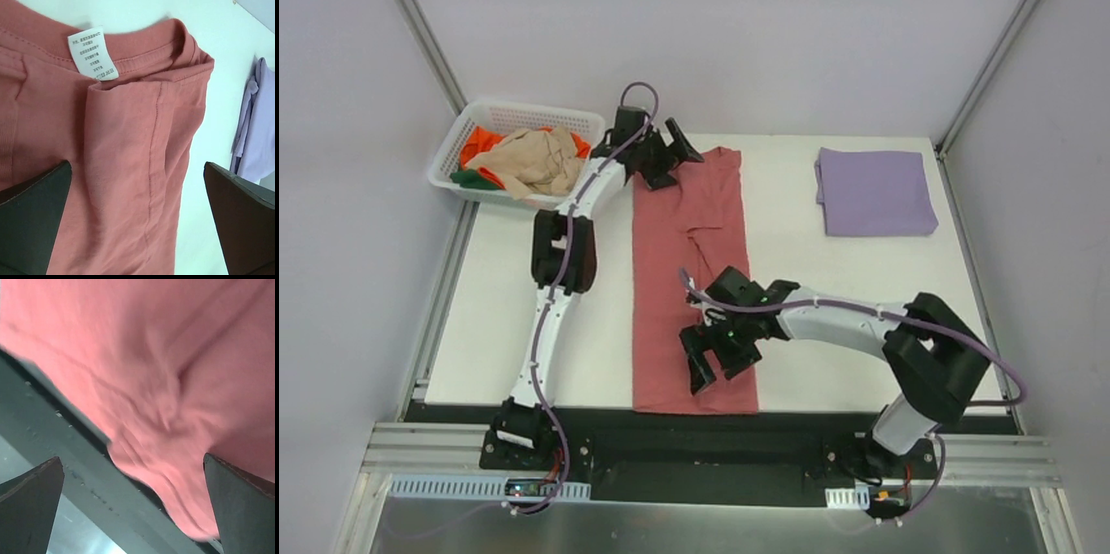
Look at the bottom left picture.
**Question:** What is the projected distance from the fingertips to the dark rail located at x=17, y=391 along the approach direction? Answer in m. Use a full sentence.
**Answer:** Measured along the approach axis, the fingertips are short of the dark rail located at x=17, y=391 by 0.094 m.

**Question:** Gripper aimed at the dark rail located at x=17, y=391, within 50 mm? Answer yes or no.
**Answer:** No.

